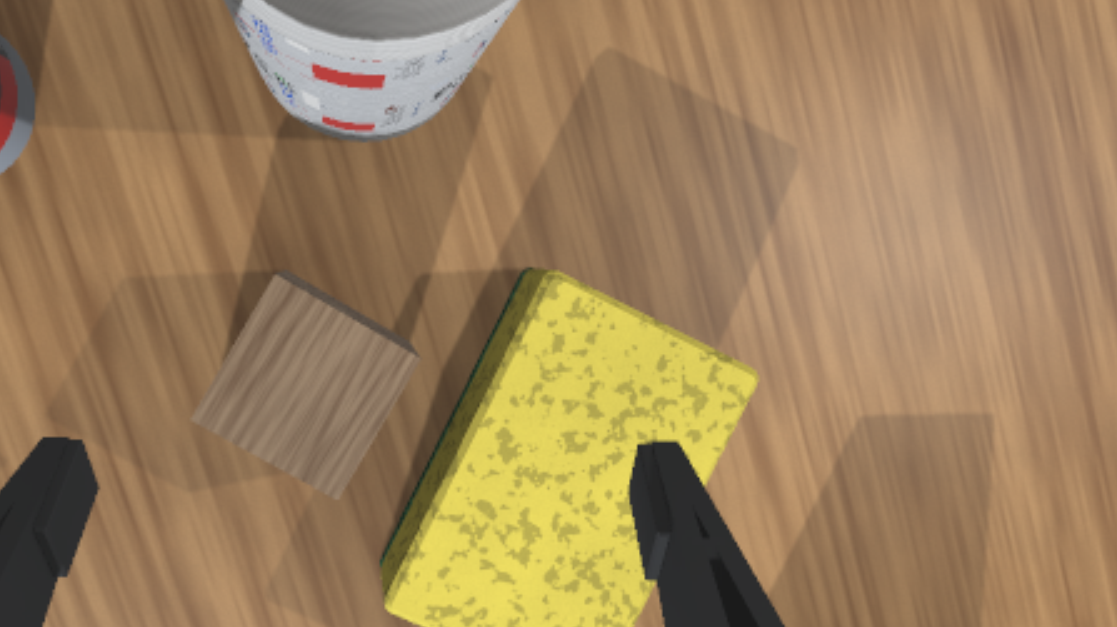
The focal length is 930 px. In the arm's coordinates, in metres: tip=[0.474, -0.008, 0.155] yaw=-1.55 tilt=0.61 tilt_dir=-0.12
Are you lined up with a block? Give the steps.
Block: pixel (308, 383)
Going straight down, the gripper lands at: (357, 387)
Gap right in the picture ≈ -0.012 m
Gap up in the picture ≈ 0.001 m
Picture right, in the arm's axes = (cos(yaw), sin(yaw)) = (cos(-1.55), sin(-1.55)) = (0.021, -1.000)
Picture up, in the arm's axes = (-sin(yaw), cos(yaw)) = (1.000, 0.021)
Move = gap right × picture right + gap up × picture up = -0.012 × (0.021, -1.000) + 0.001 × (1.000, 0.021) = (0.001, 0.012) m
New position = tip + move = (0.474, -0.008) + (0.001, 0.012) = (0.475, 0.004) m
Length of the move = √(0.001² + 0.012²) = 0.012 m
Lined up (within 0.02 m)? 0.012 < 0.02, so yes
